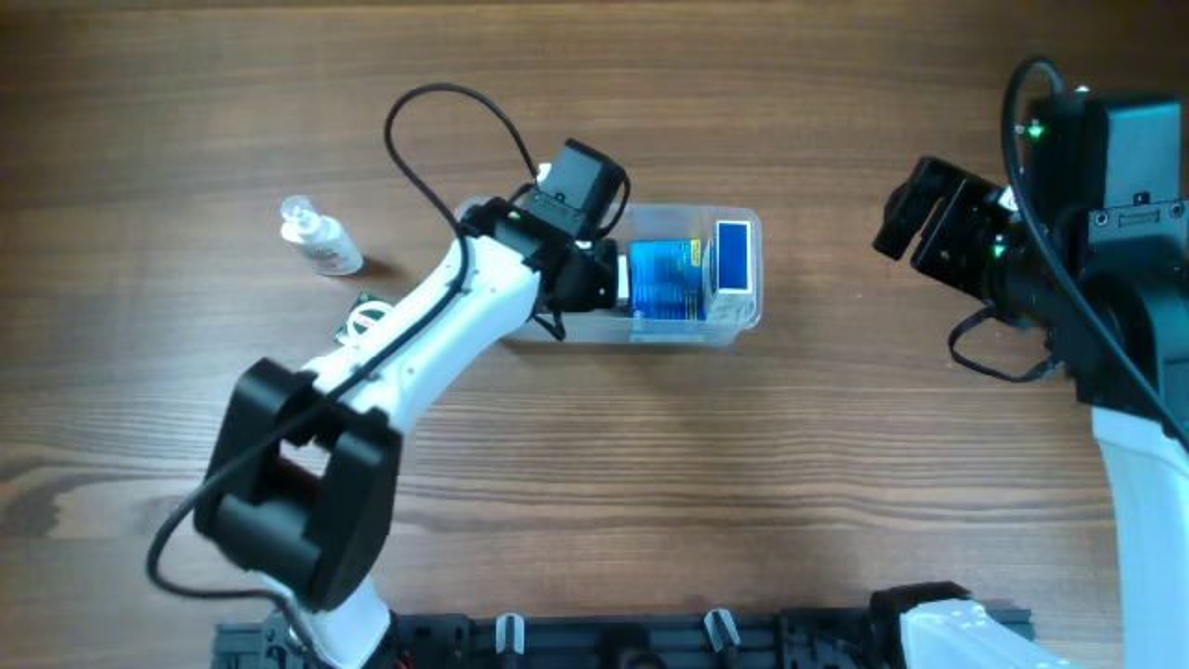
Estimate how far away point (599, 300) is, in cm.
77.2
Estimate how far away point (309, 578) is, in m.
0.457
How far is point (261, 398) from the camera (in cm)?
44.4
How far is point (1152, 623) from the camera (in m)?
0.385
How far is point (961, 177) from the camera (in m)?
0.521
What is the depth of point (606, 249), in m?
0.772
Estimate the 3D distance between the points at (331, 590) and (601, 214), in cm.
36.0
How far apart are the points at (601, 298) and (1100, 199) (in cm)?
44.2
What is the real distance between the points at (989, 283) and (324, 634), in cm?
48.6
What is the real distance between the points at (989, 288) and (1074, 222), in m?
0.085
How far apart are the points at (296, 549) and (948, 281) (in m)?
0.417
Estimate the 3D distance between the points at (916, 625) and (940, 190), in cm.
34.0
